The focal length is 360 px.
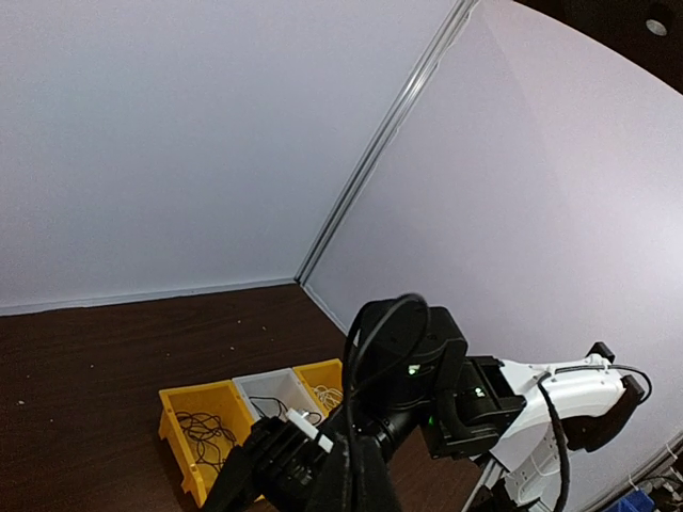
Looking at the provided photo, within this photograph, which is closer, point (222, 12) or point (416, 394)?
point (416, 394)

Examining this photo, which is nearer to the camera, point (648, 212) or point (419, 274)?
point (648, 212)

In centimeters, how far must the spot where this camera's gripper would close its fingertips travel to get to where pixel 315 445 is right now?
5.4

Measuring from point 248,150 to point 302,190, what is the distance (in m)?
0.206

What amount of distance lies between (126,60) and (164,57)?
0.197 ft

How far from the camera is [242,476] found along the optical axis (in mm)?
184

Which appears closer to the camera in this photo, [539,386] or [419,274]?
[539,386]

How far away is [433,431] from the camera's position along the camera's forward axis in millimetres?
251

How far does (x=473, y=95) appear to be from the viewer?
753mm

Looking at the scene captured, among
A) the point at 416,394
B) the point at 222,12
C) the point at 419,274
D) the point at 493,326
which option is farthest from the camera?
the point at 419,274

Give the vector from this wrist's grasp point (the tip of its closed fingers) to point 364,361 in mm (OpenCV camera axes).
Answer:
(7, 7, 129)

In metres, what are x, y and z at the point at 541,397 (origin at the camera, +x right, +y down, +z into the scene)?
(0.171, 0.117, 0.277)

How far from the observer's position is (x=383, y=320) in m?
0.224

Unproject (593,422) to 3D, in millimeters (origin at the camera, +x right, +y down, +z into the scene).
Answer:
(294, 189, 338)

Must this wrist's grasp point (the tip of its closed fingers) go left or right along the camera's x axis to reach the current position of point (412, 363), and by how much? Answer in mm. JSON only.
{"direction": "right", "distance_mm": 35}

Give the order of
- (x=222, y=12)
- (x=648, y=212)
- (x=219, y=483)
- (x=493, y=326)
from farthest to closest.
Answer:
(x=493, y=326)
(x=648, y=212)
(x=222, y=12)
(x=219, y=483)

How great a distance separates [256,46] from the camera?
0.508 metres

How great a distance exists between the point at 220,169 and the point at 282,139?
14.3 centimetres

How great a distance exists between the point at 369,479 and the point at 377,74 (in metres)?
0.836

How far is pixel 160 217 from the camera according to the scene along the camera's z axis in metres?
0.593

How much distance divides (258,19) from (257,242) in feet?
1.653

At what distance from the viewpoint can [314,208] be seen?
2.986ft

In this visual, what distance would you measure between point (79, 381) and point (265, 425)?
482 millimetres

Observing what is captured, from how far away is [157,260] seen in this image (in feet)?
2.120

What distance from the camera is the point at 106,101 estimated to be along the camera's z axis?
39.5cm

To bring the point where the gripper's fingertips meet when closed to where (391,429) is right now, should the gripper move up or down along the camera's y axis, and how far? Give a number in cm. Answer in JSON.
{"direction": "down", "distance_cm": 6.3}

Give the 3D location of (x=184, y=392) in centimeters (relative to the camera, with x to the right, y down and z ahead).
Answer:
(-23.3, 17.5, 44.6)
